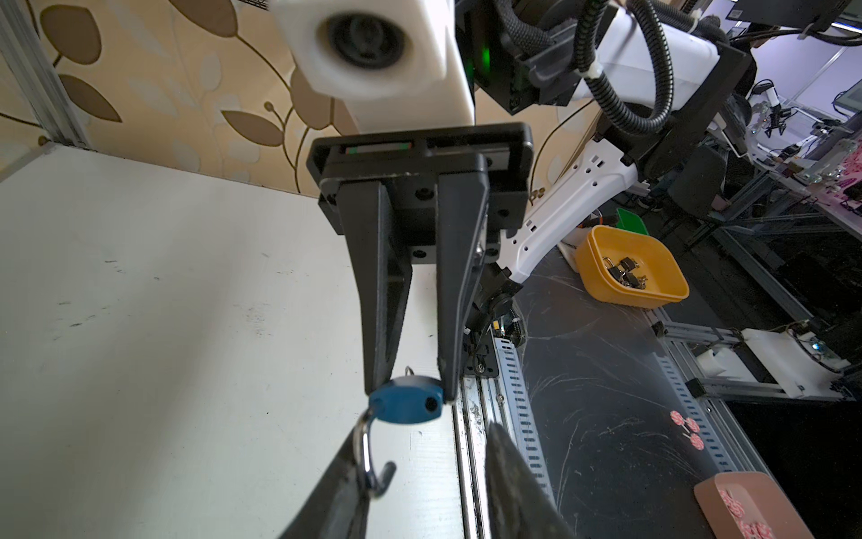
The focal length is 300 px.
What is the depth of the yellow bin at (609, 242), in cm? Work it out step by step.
Actual span ≈ 26.0 cm
Edges: (574, 257), (686, 281)
Span in the image = √((686 - 574)² + (281 - 257)²) = 115 px
Distance from the camera = focal length · actual span / span in the image = 300 · 26.0 / 115 = 67.8 cm
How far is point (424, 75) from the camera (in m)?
0.073
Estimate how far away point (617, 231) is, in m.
0.714
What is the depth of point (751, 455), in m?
0.539
